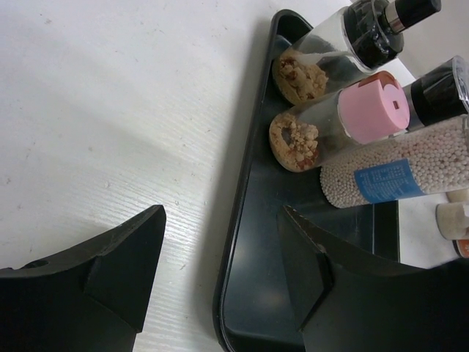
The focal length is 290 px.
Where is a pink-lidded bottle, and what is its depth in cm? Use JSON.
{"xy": [321, 128], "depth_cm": 23.4}
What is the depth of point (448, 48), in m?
0.519
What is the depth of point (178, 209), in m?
0.206
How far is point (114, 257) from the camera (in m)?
0.090
